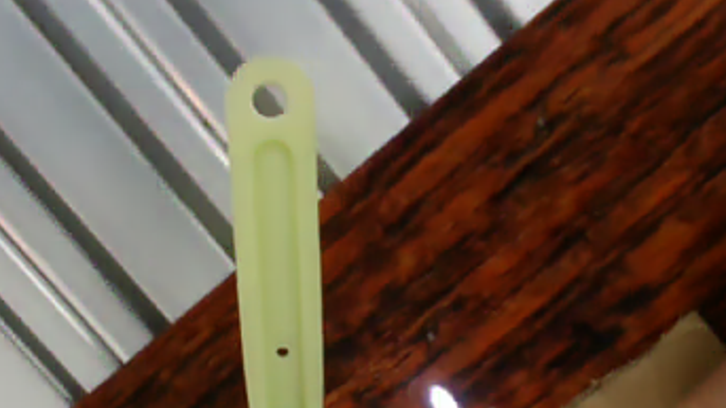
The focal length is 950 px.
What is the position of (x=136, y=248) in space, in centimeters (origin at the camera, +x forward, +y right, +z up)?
(33.0, -7.9, -1.5)

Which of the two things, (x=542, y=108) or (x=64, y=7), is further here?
(x=542, y=108)

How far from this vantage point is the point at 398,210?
335mm

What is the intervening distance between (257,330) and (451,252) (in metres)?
0.193

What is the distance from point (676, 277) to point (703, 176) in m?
0.037

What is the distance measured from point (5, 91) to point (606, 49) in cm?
20.1

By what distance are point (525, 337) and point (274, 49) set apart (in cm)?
13.6

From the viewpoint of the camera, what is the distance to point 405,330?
34.4 centimetres

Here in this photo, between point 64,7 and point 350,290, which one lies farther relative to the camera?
point 350,290

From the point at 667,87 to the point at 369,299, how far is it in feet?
0.407

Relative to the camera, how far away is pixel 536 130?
0.334 metres

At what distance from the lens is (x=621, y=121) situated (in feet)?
1.103

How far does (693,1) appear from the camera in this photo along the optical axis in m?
0.331

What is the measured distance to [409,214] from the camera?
0.336m

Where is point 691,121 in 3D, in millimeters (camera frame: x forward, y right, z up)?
(338, 112, 28)

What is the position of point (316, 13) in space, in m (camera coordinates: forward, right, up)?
(0.320, -0.016, 0.063)

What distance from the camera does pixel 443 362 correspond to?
34.7 cm

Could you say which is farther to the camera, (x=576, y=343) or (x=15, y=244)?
(x=576, y=343)

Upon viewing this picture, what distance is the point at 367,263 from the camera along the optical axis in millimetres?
338

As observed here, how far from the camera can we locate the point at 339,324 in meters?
0.341

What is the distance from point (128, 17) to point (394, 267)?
12.4 centimetres
